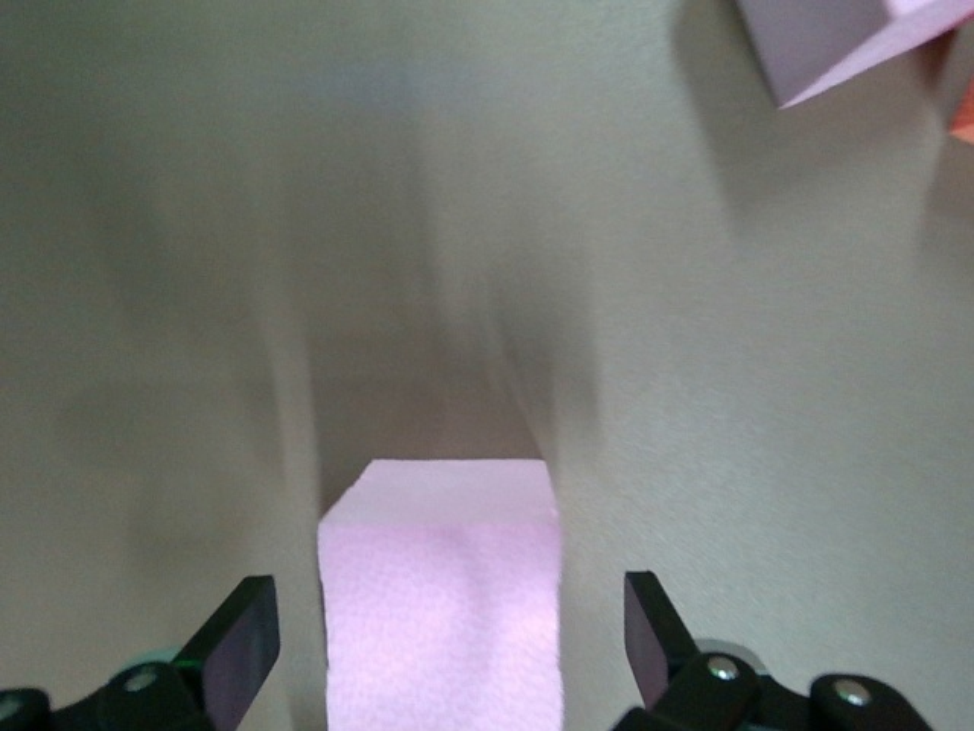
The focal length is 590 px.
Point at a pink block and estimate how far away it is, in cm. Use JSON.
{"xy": [442, 552], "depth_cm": 14.0}
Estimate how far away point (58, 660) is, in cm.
21.7
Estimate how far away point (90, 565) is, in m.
0.213
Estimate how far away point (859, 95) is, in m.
0.186
